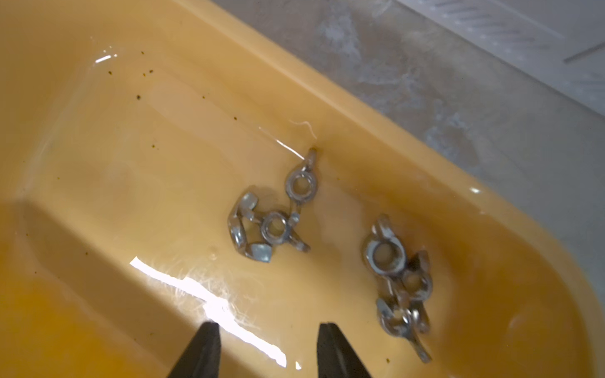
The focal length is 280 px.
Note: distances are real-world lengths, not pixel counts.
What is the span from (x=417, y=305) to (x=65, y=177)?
19.6 centimetres

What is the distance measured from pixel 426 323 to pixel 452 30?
0.439 ft

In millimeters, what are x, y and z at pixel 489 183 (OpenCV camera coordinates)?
(91, -3, 152)

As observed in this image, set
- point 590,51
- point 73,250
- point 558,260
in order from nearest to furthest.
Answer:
point 558,260 → point 590,51 → point 73,250

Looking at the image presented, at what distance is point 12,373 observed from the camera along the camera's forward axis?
106 mm

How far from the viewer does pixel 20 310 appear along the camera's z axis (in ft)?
0.41

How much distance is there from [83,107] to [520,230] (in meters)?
0.20

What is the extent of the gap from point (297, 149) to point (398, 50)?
0.07 m

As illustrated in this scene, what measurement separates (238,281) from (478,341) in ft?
0.36

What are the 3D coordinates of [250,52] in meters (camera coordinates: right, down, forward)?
(-0.015, -0.037, 0.080)

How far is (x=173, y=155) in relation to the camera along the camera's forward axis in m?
0.14

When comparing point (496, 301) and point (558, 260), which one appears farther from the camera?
point (496, 301)

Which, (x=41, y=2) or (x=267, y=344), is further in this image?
(x=267, y=344)

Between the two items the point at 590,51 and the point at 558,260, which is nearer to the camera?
the point at 558,260

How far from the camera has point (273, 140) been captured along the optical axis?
144 millimetres

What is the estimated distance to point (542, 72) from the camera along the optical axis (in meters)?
0.14

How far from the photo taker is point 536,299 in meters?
0.10

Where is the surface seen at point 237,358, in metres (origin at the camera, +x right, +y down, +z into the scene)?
(-0.035, 0.085, 0.150)

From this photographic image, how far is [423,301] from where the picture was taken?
0.15m

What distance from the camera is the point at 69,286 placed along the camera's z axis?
0.471ft

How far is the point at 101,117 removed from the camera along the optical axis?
0.463 ft

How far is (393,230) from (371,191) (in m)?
0.02

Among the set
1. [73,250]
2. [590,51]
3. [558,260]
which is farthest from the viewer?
[73,250]
